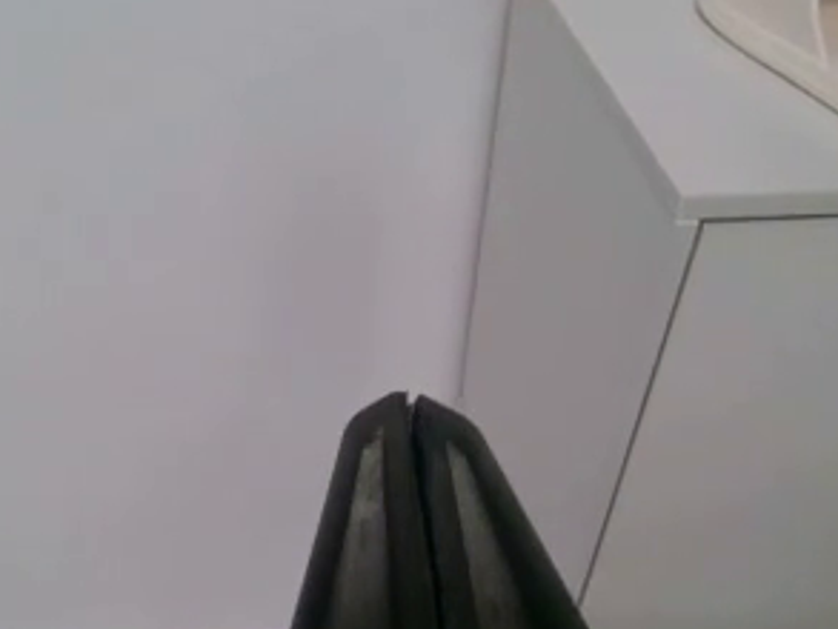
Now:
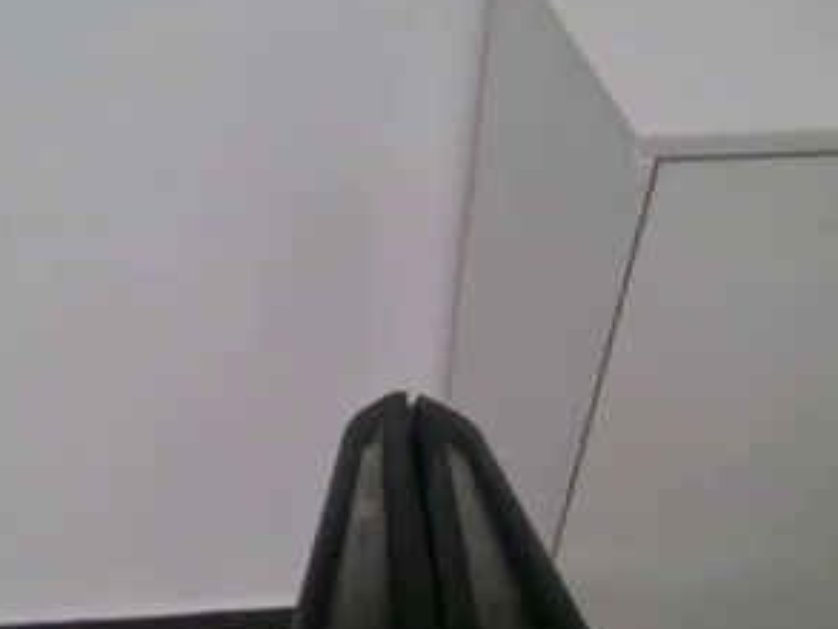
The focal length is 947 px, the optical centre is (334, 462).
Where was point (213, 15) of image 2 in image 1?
[210, 40]
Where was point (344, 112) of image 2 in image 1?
[350, 142]
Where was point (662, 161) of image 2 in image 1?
[706, 222]
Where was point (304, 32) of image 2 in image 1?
[307, 58]
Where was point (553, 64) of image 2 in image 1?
[578, 102]
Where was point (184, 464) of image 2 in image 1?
[180, 500]
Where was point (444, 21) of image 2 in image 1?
[457, 47]
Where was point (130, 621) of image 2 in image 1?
out of view
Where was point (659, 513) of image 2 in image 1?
[687, 580]
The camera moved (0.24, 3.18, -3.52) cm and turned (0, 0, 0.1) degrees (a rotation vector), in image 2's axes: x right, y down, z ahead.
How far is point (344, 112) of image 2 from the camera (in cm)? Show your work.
Match in image 1: (350, 142)
Lens distortion: small
With the camera's turn undone = (350, 142) rotated by (0, 0, -0.1) degrees = (349, 142)
Disparity in y = 142 - 112 = 30 px
Pixels from centre = 142 - 462 = -320 px
Depth = (focal length * move down - pixels from centre * move ahead) / disparity = (947 * 3.18 - (-320) * (-3.52)) / 30 = (3011.46 - 1126.4) / 30 = 1885.06 / 30 = 62.8 cm
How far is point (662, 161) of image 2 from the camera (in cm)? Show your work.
Match in image 1: (706, 222)
Lens distortion: small
With the camera's turn undone = (706, 222) rotated by (0, 0, -0.1) degrees = (706, 221)
Disparity in y = 221 - 161 = 60 px
Pixels from centre = 221 - 462 = -241 px
Depth = (focal length * move down - pixels from centre * move ahead) / disparity = (947 * 3.18 - (-241) * (-3.52)) / 60 = (3011.46 - 848.32) / 60 = 2163.14 / 60 = 36.1 cm
